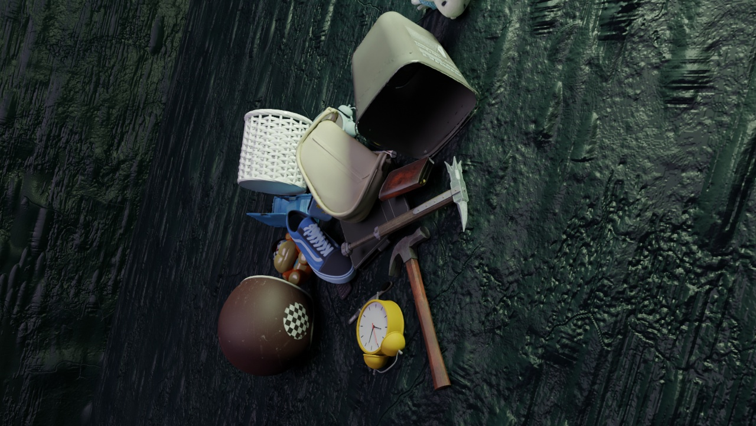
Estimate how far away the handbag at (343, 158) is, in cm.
121.3
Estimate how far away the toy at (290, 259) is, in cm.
139.3
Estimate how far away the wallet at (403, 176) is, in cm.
108.5
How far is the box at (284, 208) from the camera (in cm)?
146.0
